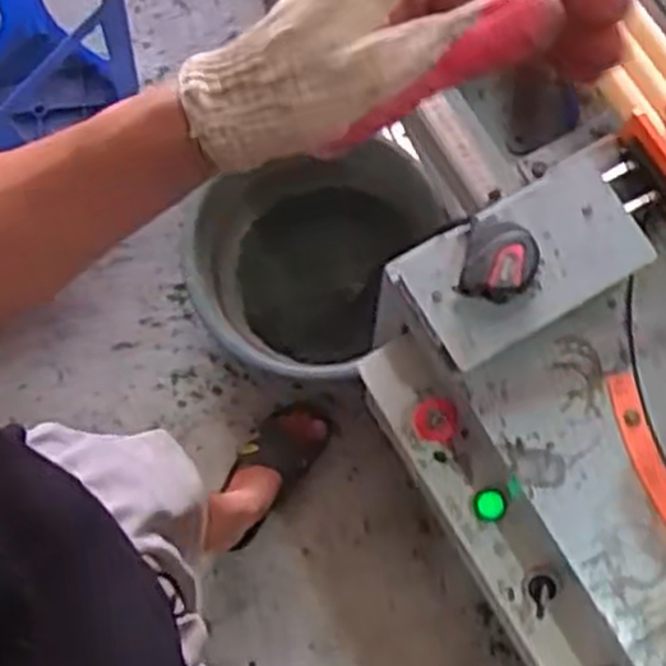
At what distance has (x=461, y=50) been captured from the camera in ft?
1.12

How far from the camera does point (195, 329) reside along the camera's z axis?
1520mm

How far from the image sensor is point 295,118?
369mm

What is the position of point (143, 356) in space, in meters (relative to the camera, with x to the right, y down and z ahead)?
(-0.292, 0.036, 1.508)

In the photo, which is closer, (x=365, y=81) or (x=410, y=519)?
(x=365, y=81)

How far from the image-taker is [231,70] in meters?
0.37

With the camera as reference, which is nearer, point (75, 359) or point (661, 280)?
point (661, 280)

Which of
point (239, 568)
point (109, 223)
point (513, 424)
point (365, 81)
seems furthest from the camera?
point (239, 568)

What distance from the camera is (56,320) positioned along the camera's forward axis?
61.42 inches

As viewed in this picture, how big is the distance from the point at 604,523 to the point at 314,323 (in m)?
0.81

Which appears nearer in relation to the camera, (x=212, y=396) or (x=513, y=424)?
(x=513, y=424)

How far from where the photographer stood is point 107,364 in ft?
4.98

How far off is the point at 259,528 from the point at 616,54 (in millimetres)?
1180

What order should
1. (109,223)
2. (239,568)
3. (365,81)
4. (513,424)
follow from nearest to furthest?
(365,81) → (109,223) → (513,424) → (239,568)

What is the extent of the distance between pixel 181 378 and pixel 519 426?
796 millimetres

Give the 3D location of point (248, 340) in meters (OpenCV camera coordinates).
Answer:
(-0.132, 0.011, 1.515)

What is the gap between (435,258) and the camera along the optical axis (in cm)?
81.4

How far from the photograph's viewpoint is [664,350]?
2.698 feet

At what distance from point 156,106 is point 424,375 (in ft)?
1.81

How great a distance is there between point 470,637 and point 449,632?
3.1cm

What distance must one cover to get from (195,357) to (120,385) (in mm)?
122

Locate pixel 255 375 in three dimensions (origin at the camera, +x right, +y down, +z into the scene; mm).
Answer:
(-118, 65, 1497)

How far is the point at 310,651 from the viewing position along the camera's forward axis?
4.643 ft
